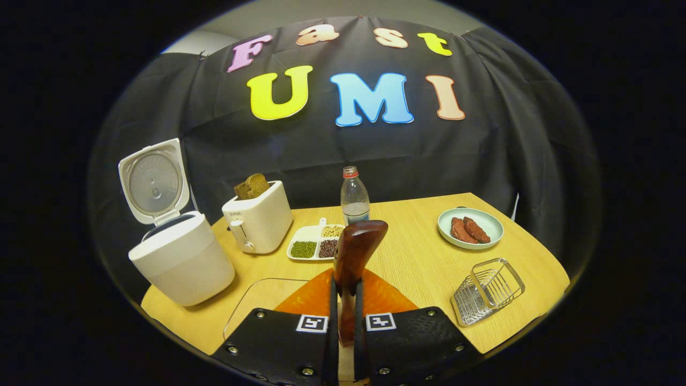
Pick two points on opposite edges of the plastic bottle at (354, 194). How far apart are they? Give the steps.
Real size ≈ 5.7 cm
Edge pixels: (340, 197), (367, 192)
Apparent size = √((367 - 340)² + (197 - 192)²) = 27 px
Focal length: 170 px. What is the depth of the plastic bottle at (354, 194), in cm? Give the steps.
Distance from the camera = focal length × real size / apparent size = 170 × 5.7 / 27 = 35.9 cm
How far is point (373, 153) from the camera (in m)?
0.709
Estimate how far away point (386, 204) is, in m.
0.648
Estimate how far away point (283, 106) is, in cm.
64.1
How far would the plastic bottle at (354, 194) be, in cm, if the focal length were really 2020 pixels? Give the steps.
Distance from the camera = focal length × real size / apparent size = 2020 × 5.7 / 27 = 426.4 cm
